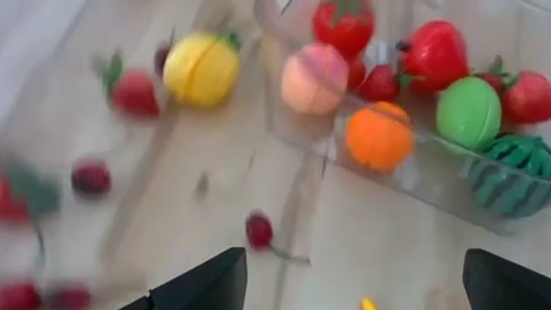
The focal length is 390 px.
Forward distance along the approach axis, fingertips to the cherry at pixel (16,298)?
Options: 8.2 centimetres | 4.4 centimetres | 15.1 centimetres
8.2 centimetres

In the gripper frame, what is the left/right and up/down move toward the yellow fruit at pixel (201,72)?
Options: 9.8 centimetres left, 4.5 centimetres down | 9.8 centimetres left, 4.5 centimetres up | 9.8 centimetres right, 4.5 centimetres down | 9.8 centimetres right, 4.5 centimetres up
9.8 centimetres left, 4.5 centimetres up

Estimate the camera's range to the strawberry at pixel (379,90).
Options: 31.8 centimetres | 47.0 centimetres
31.8 centimetres

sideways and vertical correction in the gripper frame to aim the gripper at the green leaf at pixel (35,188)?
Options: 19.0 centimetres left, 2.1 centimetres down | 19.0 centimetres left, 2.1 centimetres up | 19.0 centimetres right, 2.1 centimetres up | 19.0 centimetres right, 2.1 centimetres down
19.0 centimetres left, 2.1 centimetres down

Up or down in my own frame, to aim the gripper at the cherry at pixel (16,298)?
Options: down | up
down

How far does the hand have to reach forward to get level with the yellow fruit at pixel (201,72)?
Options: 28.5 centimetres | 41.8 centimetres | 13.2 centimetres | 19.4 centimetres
19.4 centimetres

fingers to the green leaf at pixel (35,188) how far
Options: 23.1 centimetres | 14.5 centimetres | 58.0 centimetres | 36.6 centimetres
23.1 centimetres

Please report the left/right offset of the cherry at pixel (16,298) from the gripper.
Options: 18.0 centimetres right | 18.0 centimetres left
18.0 centimetres left

